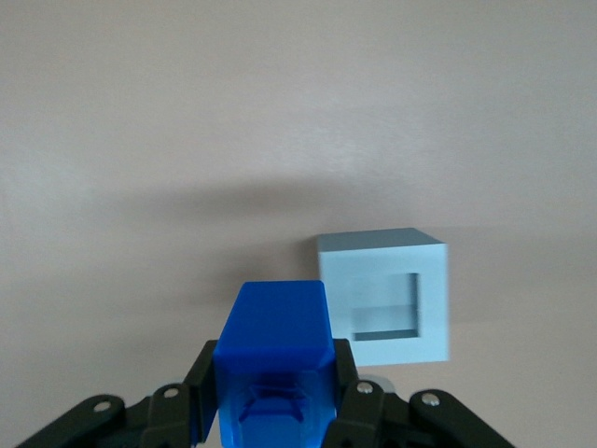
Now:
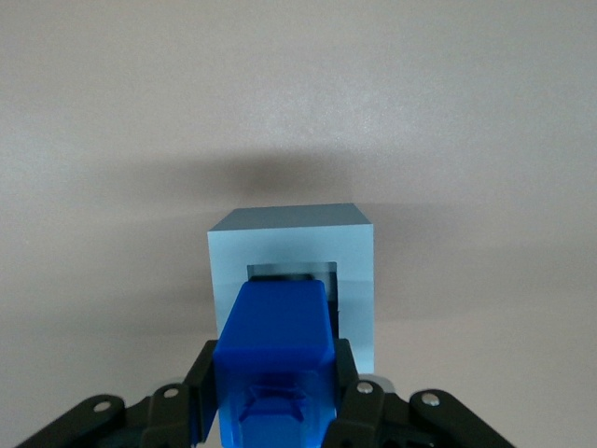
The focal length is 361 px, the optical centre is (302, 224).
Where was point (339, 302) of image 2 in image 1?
[421, 306]
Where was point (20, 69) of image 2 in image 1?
[149, 132]
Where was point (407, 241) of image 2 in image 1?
[458, 257]
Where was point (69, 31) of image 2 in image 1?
[188, 101]
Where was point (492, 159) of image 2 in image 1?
[525, 188]
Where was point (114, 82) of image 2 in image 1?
[221, 138]
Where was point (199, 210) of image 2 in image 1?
[287, 238]
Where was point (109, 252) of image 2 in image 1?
[212, 275]
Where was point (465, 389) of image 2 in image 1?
[513, 384]
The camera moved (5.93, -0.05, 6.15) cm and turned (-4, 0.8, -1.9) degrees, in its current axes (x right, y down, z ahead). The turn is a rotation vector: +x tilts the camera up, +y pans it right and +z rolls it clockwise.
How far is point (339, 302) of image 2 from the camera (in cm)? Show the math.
Same point in image 1: (421, 306)
Lens distortion: small
Without the rotation = (421, 306) rotated by (4, -0.8, 1.9) degrees = (412, 283)
Disparity in x = 412 - 339 = 73 px
Pixels from centre = 412 - 302 = 110 px
Depth = (focal length * move right - pixels from centre * move ahead) / disparity = (361 * 5.93 - 110 * 6.15) / 73 = (2140.73 - 676.5) / 73 = 1464.23 / 73 = 20.1 cm
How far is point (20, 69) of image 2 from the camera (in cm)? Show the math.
Same point in image 1: (149, 132)
Lens distortion: small
Without the rotation = (149, 132) rotated by (4, -0.8, 1.9) degrees = (143, 99)
Disparity in x = 143 - 20 = 123 px
Pixels from centre = 143 - 302 = -159 px
Depth = (focal length * move right - pixels from centre * move ahead) / disparity = (361 * 5.93 - (-159) * 6.15) / 123 = (2140.73 - (-977.85)) / 123 = 3118.58 / 123 = 25.4 cm
